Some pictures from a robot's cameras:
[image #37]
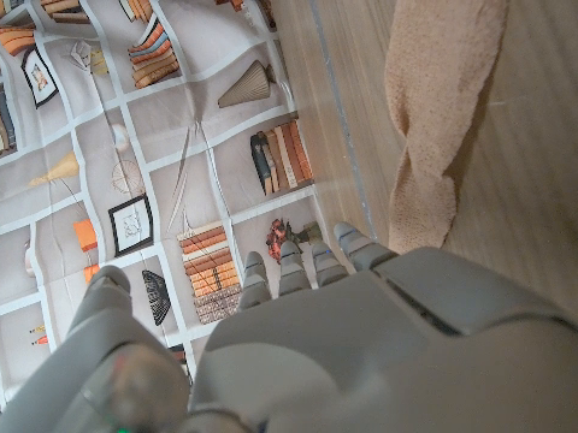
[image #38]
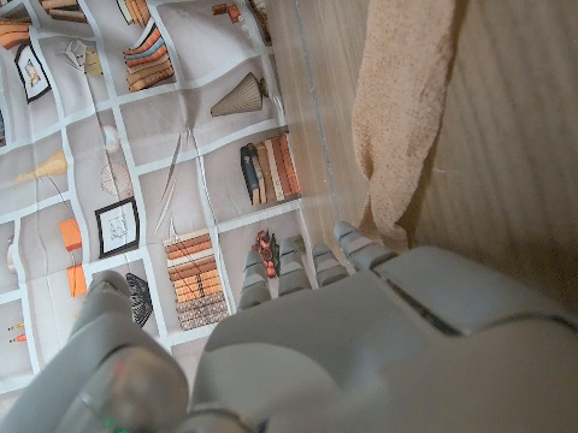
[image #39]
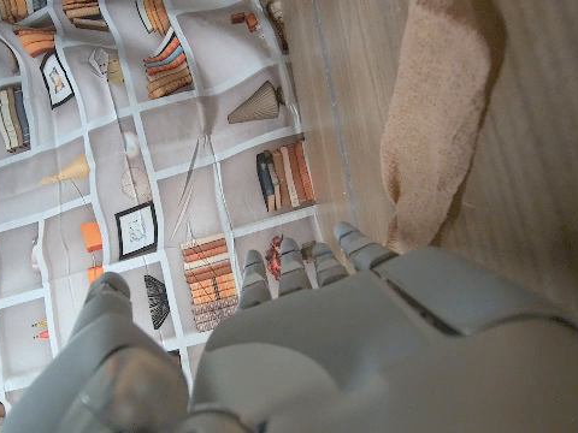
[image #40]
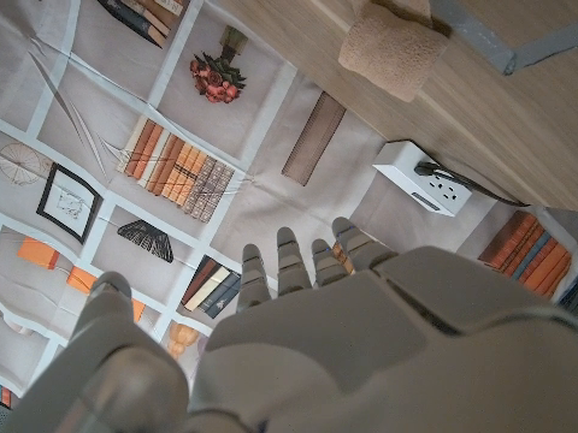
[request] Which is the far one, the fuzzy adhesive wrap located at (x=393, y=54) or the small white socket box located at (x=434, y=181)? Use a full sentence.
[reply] Out of the fuzzy adhesive wrap located at (x=393, y=54) and the small white socket box located at (x=434, y=181), the one further from the camera is the small white socket box.
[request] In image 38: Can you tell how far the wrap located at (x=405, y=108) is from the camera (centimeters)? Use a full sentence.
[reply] Seen from the camera, the wrap located at (x=405, y=108) lies at a depth of 13.0cm.
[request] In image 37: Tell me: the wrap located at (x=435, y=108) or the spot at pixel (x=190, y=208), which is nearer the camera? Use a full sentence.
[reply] When the wrap located at (x=435, y=108) and the spot at pixel (x=190, y=208) are compared by distance to the camera, the closer is the wrap located at (x=435, y=108).
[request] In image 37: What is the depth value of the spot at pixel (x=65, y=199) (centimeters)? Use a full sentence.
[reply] Looking through the camera, the spot at pixel (x=65, y=199) is about 54.8cm away.
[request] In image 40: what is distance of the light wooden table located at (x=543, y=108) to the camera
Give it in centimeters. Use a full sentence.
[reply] The light wooden table located at (x=543, y=108) sits 26.3cm from the camera.
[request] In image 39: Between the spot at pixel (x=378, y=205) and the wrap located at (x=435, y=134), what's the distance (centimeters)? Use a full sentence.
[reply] distance from the spot at pixel (x=378, y=205) to the wrap located at (x=435, y=134) is roughly 11.1cm
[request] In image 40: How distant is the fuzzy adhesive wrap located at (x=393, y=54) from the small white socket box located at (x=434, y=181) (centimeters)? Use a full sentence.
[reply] A string stretched from the small white socket box located at (x=434, y=181) to the fuzzy adhesive wrap located at (x=393, y=54) would measure 27.4cm.
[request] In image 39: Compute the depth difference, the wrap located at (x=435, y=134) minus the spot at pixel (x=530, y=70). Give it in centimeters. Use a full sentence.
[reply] The depth of the wrap located at (x=435, y=134) exceeds that of the spot at pixel (x=530, y=70) by 4.2cm.
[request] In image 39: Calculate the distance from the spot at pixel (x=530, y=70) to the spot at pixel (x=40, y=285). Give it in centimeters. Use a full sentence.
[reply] The spot at pixel (x=530, y=70) and the spot at pixel (x=40, y=285) sit about 83.0cm from each other.
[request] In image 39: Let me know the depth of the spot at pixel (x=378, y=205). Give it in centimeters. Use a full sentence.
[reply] The spot at pixel (x=378, y=205) has a depth from the camera of 25.2cm.
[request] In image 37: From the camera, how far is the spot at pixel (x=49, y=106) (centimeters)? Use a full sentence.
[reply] Along the camera's viewing axis, the spot at pixel (x=49, y=106) is 57.5cm out.
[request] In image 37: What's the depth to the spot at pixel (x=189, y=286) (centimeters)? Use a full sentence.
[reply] Measured from the camera, the spot at pixel (x=189, y=286) is 54.6cm away.
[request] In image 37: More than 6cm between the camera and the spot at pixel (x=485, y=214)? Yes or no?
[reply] yes
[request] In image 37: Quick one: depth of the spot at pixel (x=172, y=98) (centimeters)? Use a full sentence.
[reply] In camera coordinates, the spot at pixel (x=172, y=98) has a depth of 57.5cm.
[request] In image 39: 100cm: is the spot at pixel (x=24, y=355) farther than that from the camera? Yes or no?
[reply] no
